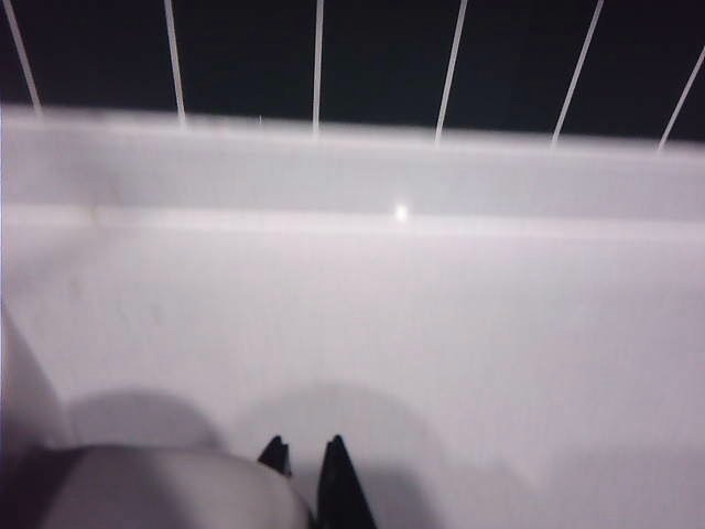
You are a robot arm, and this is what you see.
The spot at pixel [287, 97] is eight centimetres above the countertop.
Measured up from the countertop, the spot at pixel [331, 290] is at zero centimetres.
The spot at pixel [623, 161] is five centimetres above the countertop.
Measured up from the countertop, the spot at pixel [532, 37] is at twelve centimetres.
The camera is nineteen centimetres above the countertop.
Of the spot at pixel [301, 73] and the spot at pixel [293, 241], the spot at pixel [301, 73] is higher.
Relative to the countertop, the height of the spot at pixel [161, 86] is eight centimetres.
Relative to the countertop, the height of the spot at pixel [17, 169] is four centimetres.
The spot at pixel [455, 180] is four centimetres above the countertop.
